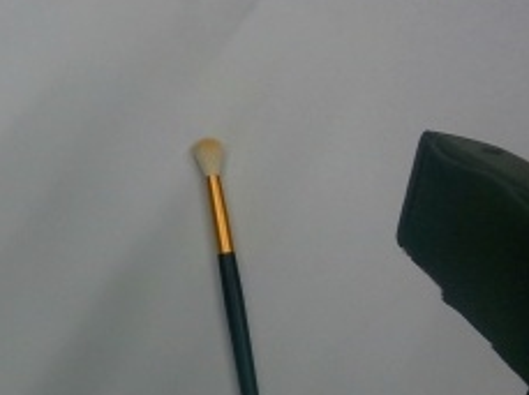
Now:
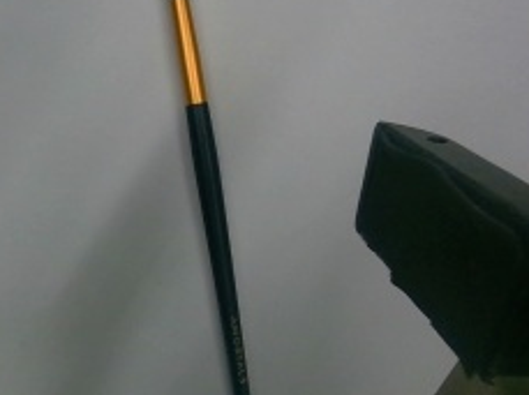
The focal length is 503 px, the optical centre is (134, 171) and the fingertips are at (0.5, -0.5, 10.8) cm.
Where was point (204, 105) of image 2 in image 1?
[231, 252]
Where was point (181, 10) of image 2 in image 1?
[214, 184]
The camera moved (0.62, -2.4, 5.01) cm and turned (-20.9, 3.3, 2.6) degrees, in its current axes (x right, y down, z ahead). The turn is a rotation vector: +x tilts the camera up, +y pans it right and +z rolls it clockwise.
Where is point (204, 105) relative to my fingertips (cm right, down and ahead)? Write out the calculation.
Match in image 1: (231, 252)
Lens distortion: small
With the camera's turn undone = (231, 252) rotated by (20.9, -3.3, -2.6) degrees = (201, 63)
Shift in y = 63 - 105 = -42 px
Pixels from centre = 63 - 171 = -108 px
Depth = (focal length * move down - pixels from centre * move ahead) / shift = (503 * (-2.4) - (-108) * 5.01) / (-42) = (-1207.2 - (-541.08)) / (-42) = -666.12 / (-42) = 15.9 cm
Right of the camera = (x - centre x) * depth / focal length = (204 - 134) * 15.9 / 503 = 2.2 cm
Down from the camera = (y - centre y) * depth / focal length = (105 - 171) * 15.9 / 503 = -2.1 cm
Offset = (right, down, depth) - fingertips = (2.2, -2.1, 15.9) - (0.5, -0.5, 10.8) = (1.7, -1.6, 5.1) cm
Between the fingers? no
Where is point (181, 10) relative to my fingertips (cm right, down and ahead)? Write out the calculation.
Match in image 1: (214, 184)
Lens distortion: small
With the camera's turn undone = (214, 184) rotated by (20.9, -3.3, -2.6) degrees = (184, -9)
Shift in y = -9 - 10 = -19 px
Pixels from centre = -9 - 171 = -180 px
Depth = (focal length * move down - pixels from centre * move ahead) / shift = (503 * (-2.4) - (-180) * 5.01) / (-19) = (-1207.2 - (-901.8)) / (-19) = -305.4 / (-19) = 16.1 cm
Right of the camera = (x - centre x) * depth / focal length = (181 - 134) * 16.1 / 503 = 1.5 cm
Down from the camera = (y - centre y) * depth / focal length = (10 - 171) * 16.1 / 503 = -5.2 cm
Offset = (right, down, depth) - fingertips = (1.5, -5.2, 16.1) - (0.5, -0.5, 10.8) = (1.0, -4.7, 5.3) cm
Between the fingers? no
